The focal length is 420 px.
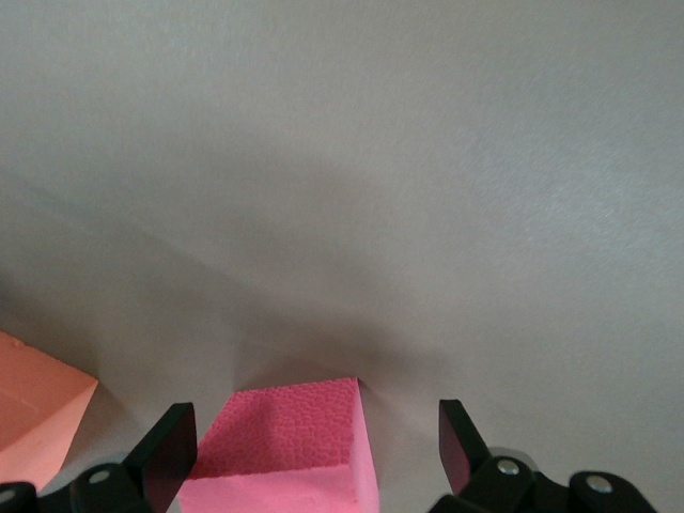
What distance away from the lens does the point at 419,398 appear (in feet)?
0.60

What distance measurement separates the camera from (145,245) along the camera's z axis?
0.589 ft

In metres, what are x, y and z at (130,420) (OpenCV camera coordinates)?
(-0.103, 0.078, 0.197)

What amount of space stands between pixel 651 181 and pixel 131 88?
0.691ft

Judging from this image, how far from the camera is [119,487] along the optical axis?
9.8 cm

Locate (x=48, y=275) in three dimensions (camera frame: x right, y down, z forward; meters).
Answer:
(-0.133, 0.008, 0.184)

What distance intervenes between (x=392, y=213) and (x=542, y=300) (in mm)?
72

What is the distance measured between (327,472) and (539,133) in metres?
0.14

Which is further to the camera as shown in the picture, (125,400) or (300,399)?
(125,400)

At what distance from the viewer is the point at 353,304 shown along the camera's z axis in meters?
0.18

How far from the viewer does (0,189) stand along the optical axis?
17.9 centimetres

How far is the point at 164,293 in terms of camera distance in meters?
0.18

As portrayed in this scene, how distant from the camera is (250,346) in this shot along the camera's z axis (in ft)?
0.61

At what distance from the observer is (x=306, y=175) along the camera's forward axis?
0.17 meters

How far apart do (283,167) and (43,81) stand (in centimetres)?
10.6

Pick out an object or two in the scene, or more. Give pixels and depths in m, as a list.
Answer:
- red block [284, 461]: 0.135 m

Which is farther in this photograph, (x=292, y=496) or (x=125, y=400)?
(x=125, y=400)

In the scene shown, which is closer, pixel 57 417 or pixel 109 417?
pixel 57 417
